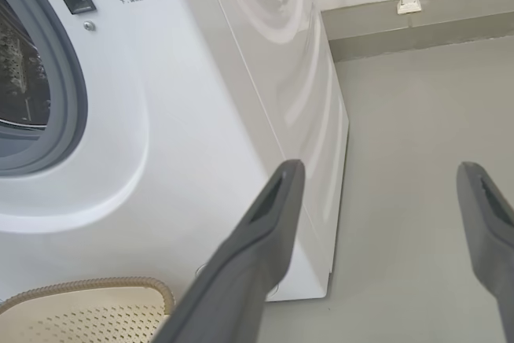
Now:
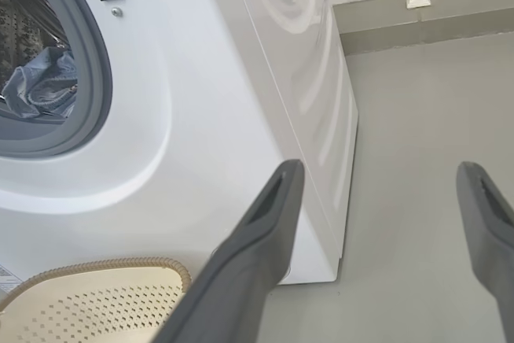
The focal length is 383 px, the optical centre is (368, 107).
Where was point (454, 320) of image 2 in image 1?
[447, 337]
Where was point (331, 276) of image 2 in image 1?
[320, 292]
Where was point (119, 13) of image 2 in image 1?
[91, 27]
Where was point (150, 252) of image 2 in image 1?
[132, 271]
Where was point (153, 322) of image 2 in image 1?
[137, 342]
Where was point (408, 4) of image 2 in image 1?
[398, 9]
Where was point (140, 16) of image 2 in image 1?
[113, 30]
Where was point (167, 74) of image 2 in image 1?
[143, 89]
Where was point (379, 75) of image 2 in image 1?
[370, 82]
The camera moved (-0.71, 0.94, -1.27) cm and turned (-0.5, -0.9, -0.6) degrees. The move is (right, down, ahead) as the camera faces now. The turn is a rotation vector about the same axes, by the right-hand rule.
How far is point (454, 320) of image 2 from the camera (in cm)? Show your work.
In image 1: (447, 337)
Lens distortion: small
With the camera's turn undone = (447, 337) rotated by (0.5, 0.9, 0.6) degrees = (450, 334)
Shift in y = 334 − 320 = 14 px
Pixels from centre = 334 − 107 = 227 px
Depth = (focal length × move down − pixels from centre × move ahead) / shift = (383 × 0.94 − 227 × (-1.27)) / 14 = (360.02 − (-288.29)) / 14 = 648.31 / 14 = 46.3 cm
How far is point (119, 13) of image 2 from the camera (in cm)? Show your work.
In image 1: (91, 27)
Lens distortion: too large to triangulate
Estimated depth ≈ 31.9 cm
